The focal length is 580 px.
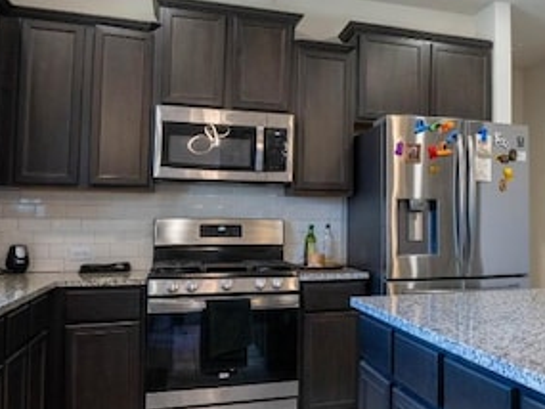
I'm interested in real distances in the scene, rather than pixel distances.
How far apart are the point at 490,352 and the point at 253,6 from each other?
3342mm

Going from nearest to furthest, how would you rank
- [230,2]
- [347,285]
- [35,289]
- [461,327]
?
1. [461,327]
2. [35,289]
3. [347,285]
4. [230,2]

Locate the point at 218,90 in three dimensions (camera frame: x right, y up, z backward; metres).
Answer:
(-0.29, 0.67, -3.60)

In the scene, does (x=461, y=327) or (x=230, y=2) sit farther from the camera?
(x=230, y=2)

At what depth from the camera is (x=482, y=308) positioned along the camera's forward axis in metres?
1.84

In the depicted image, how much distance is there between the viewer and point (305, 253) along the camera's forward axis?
157 inches

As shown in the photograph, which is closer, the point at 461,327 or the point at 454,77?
the point at 461,327

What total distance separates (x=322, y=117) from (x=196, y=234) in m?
1.09

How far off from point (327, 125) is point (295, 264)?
95 centimetres

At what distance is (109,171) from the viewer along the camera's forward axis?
360 centimetres

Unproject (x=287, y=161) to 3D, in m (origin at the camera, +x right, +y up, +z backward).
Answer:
(0.12, 0.26, -3.64)

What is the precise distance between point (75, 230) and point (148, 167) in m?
0.62

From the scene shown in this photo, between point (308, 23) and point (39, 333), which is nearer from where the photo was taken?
point (39, 333)

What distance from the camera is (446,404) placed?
146cm

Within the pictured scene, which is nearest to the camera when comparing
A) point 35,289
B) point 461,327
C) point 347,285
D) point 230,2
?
point 461,327

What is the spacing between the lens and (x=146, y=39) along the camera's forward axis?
3660 mm

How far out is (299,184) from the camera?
373cm

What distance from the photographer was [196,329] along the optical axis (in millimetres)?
3216

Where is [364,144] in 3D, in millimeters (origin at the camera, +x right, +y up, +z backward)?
(599, 386, -3678)

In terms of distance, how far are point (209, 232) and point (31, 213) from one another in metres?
1.00

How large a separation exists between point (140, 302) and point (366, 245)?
52.6 inches

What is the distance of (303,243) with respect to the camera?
400 cm

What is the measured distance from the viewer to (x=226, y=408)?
3239 mm
